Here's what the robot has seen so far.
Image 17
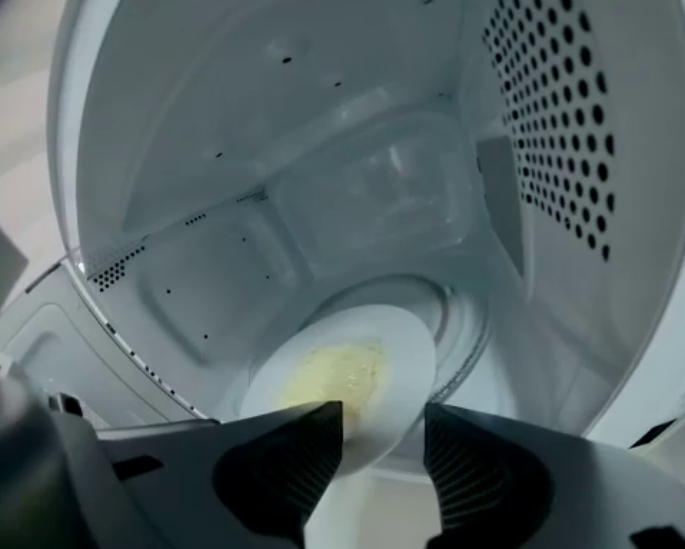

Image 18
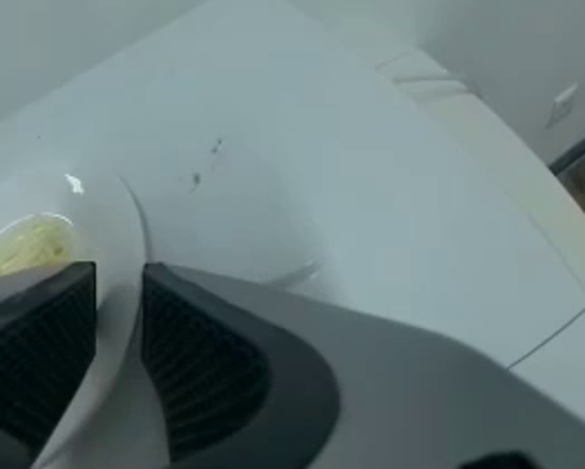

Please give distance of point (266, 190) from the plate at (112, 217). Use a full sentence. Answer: The 3D distance between point (266, 190) and the plate at (112, 217) comes to 6.3 cm.
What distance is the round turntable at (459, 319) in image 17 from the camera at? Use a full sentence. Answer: The range from the camera to the round turntable at (459, 319) in image 17 is 15.3 cm.
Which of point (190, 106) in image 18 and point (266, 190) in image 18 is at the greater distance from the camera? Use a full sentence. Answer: Of point (190, 106) in image 18 and point (266, 190) in image 18, the more distant from the viewpoint is point (190, 106) in image 18.
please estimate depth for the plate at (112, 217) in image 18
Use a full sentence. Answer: In camera coordinates, the plate at (112, 217) in image 18 has a depth of 12.8 cm.
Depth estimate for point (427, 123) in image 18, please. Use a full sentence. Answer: The distance from the camera to point (427, 123) in image 18 is 13.5 cm.
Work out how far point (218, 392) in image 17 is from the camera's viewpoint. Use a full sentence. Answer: The camera sees point (218, 392) in image 17 at a depth of 21.5 cm.
